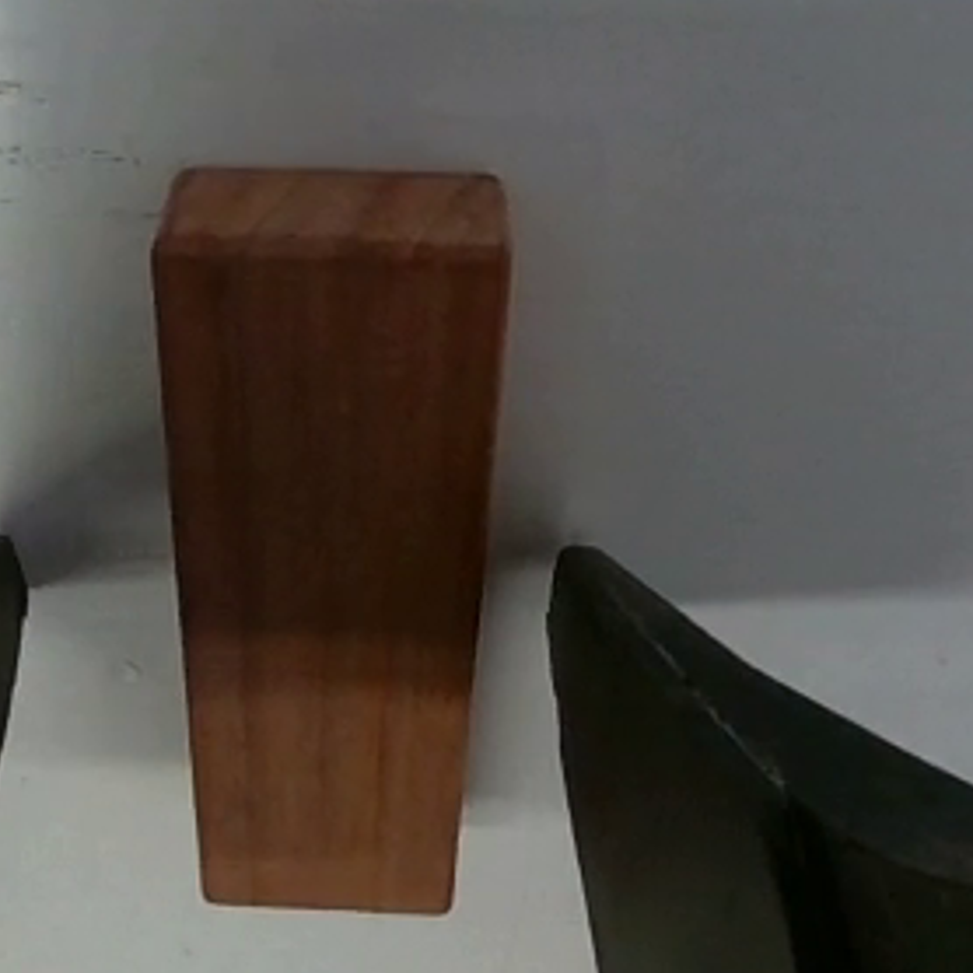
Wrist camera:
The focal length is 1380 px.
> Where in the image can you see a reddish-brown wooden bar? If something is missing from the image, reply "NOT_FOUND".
[330, 540]
